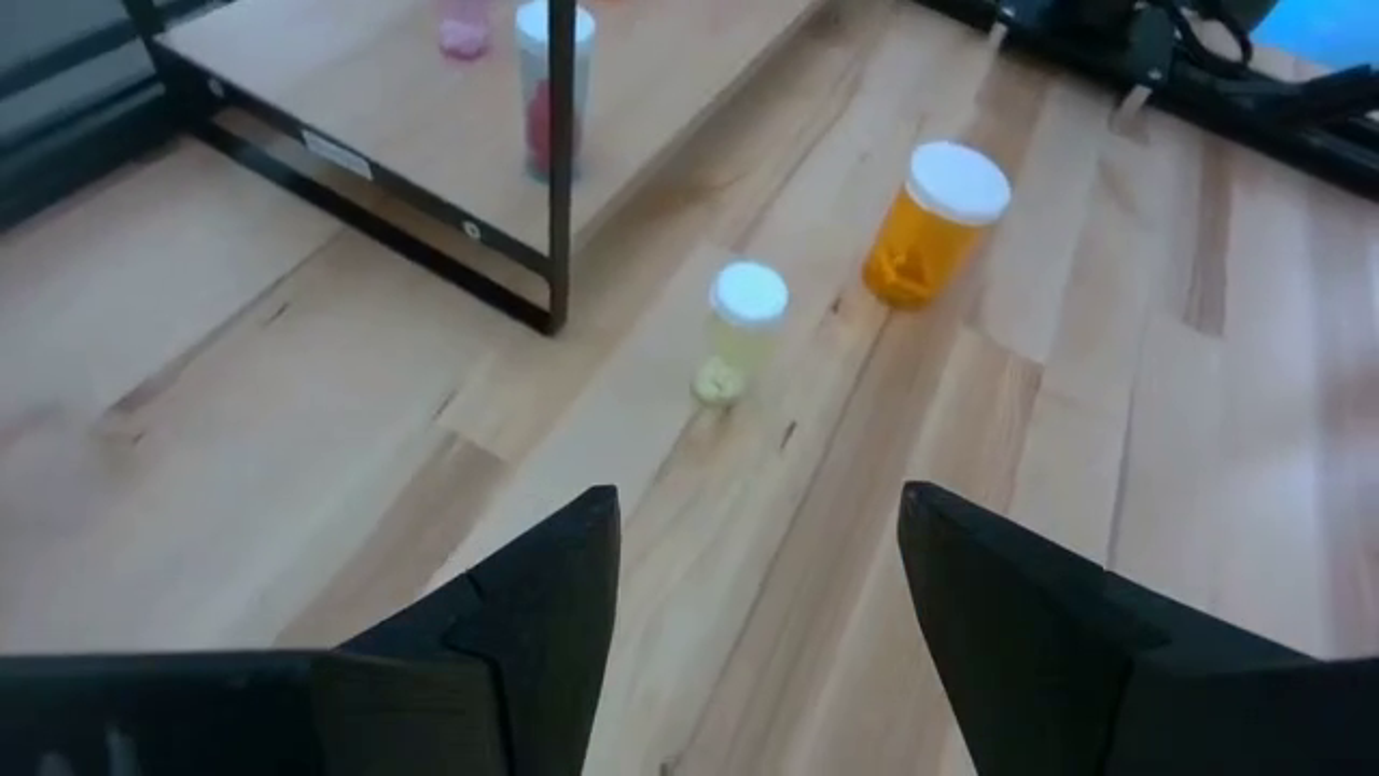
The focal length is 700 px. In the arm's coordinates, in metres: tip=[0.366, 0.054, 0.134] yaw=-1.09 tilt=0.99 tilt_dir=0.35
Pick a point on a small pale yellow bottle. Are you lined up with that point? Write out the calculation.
Small pale yellow bottle: at (746, 320)
Where the gripper would land if lowered straight down: (640, 712)
Error right in the picture ~ 0.022 m
Error up in the picture ~ 0.113 m
Picture right, in the arm's axes = (cos(yaw), sin(yaw)) = (cos(-1.09), sin(-1.09)) = (0.462, -0.887)
Picture up, in the arm's axes = (-sin(yaw), cos(yaw)) = (0.887, 0.462)
Move = error right * picture right + error up * picture up = 0.022 * (0.462, -0.887) + 0.113 * (0.887, 0.462) = (0.110, 0.033) m
New position = tip + move = (0.366, 0.054) + (0.110, 0.033) = (0.476, 0.087) m
Distance to move = sqrt(0.110**2 + 0.033**2) = 0.115 m
Lined up (within 0.02 m)? 0.115 >= 0.02, so no
